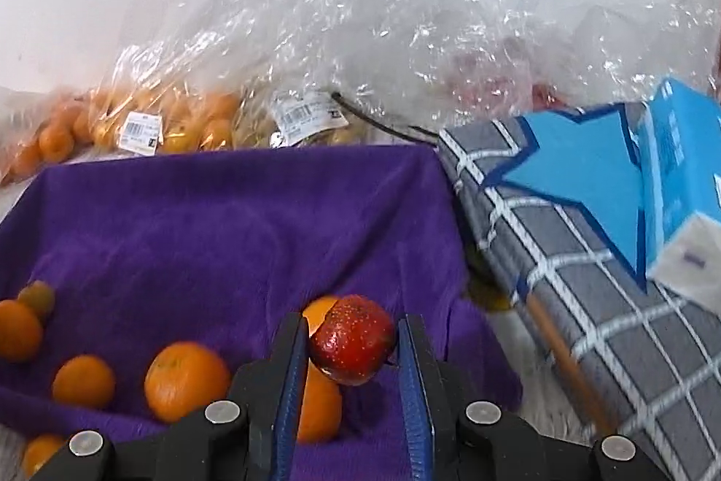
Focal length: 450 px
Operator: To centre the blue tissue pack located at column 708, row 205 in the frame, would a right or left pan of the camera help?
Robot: Right
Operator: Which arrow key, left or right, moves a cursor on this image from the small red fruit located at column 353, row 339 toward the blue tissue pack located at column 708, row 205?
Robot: Right
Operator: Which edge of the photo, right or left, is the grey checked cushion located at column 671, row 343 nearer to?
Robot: Right
